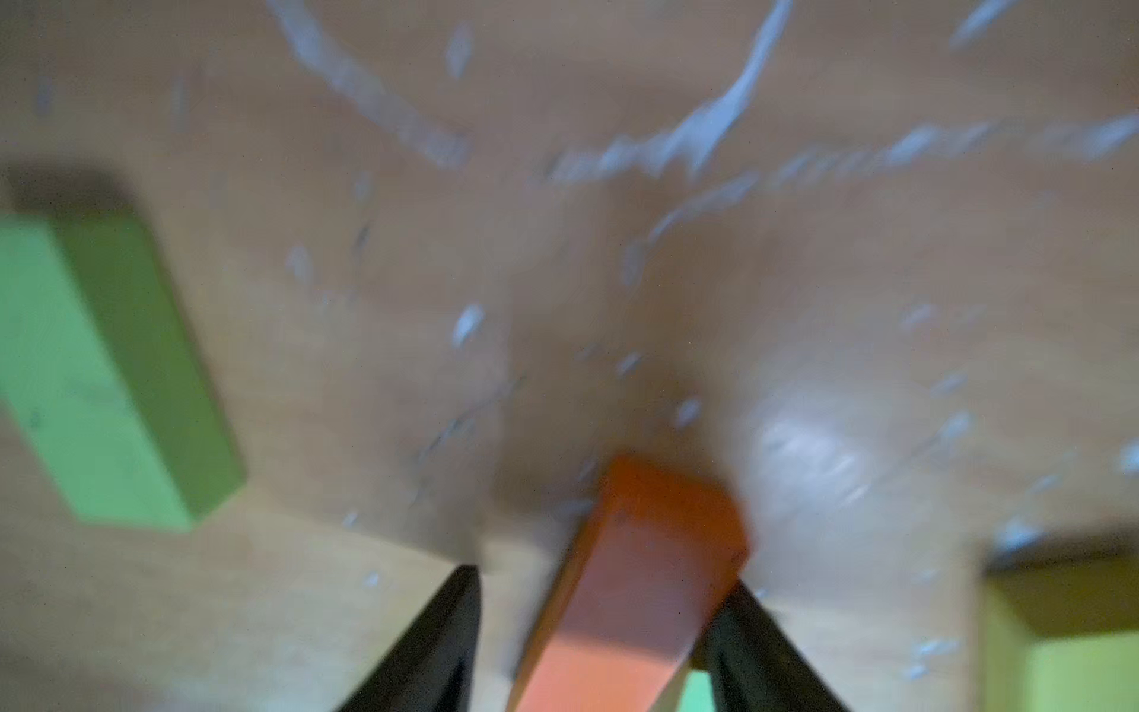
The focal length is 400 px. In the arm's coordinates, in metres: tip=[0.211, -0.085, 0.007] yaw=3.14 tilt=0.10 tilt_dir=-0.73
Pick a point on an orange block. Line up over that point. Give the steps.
Orange block: at (642, 585)
Spot straight below the gripper: (582, 585)
Error right in the image: about 0.013 m
Error up in the image: about 0.013 m
Image right, in the arm's axes = (cos(yaw), sin(yaw)) = (cos(3.14), sin(3.14)) = (-1.000, 0.002)
Image up, in the arm's axes = (-sin(yaw), cos(yaw)) = (-0.002, -1.000)
Move = error right * image right + error up * image up = 0.013 * (-1.000, 0.002) + 0.013 * (-0.002, -1.000) = (-0.013, -0.013) m
Goal = tip + move = (0.211, -0.085) + (-0.013, -0.013) = (0.198, -0.098) m
Length of the move = sqrt((-0.013)^2 + (-0.013)^2) = 0.018 m
Lined up before moving (within 0.02 m)? 0.018 < 0.02, so yes
